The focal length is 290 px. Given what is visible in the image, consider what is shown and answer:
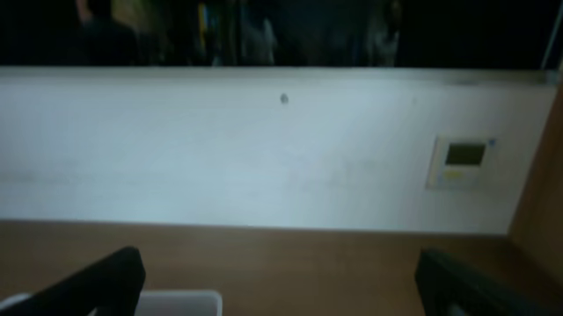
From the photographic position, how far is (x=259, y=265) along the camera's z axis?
1.977 ft

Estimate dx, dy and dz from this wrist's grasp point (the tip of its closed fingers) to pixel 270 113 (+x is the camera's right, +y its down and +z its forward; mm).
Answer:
(-18, -128, 523)

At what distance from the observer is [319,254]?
63.3cm

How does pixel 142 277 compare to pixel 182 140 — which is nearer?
pixel 142 277

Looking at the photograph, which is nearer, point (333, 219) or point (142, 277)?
point (142, 277)

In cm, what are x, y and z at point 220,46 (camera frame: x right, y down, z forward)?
(-12.7, -24.0, 61.5)

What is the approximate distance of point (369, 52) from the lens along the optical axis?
0.602 metres

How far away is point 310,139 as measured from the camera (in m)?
0.632

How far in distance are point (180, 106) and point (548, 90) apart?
2.471 ft

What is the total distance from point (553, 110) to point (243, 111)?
2.076 ft

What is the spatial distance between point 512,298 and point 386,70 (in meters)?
0.617

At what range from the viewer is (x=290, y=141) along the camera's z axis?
638mm

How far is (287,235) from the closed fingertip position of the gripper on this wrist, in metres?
0.617

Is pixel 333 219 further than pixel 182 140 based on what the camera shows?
Yes

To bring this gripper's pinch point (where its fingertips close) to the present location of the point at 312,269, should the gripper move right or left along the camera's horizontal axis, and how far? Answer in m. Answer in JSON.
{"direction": "right", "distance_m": 0.070}

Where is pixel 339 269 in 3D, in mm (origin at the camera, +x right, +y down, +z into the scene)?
(126, 234, 588)

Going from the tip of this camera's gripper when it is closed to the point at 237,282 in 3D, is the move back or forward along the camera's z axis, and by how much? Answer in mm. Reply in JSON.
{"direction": "forward", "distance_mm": 466}

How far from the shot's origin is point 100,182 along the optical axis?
27.89 inches

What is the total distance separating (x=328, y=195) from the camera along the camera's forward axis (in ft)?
2.228

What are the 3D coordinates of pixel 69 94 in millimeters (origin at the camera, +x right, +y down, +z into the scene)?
(-468, -141, 633)

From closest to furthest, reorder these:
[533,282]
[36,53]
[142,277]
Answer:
1. [142,277]
2. [533,282]
3. [36,53]

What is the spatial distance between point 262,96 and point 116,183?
1.407 feet

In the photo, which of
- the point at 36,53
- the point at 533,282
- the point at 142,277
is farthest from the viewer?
the point at 36,53

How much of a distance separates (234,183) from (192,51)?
0.314 meters

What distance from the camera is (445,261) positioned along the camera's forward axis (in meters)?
0.080

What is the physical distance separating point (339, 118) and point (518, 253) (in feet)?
1.650

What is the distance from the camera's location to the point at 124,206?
2.400 feet
